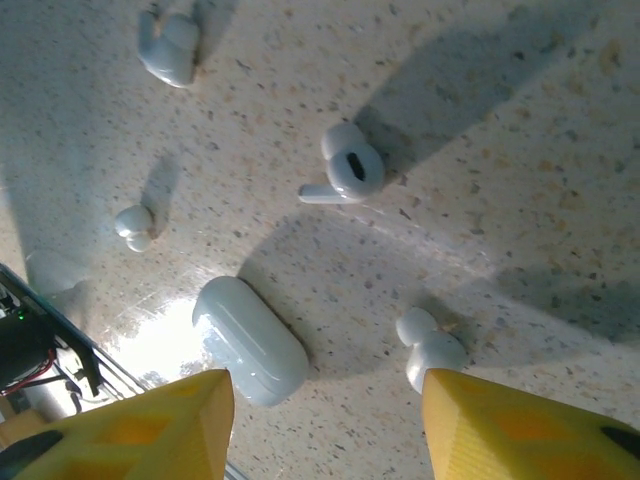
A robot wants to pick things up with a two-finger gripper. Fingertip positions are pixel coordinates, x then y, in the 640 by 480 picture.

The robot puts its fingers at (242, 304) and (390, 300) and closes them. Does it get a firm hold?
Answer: No

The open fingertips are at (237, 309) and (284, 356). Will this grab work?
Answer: No

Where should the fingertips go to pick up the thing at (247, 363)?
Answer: [[207, 278], [318, 391]]

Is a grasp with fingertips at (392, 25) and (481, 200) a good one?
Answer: No

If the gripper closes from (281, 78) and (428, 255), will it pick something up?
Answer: Yes

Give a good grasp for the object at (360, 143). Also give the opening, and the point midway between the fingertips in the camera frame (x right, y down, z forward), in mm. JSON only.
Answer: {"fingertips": [[320, 82], [394, 232]], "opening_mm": 47, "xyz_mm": [11, -24, 112]}

